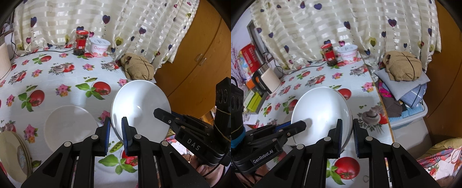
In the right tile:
In the depth comparison of the bowl at (320, 110) and the jar at (330, 56), the closer one is the bowl.
Of point (384, 58) and the table at (358, 89), the more distant from the viewpoint is point (384, 58).
The distance from the camera to point (380, 120) is 23.7 centimetres.
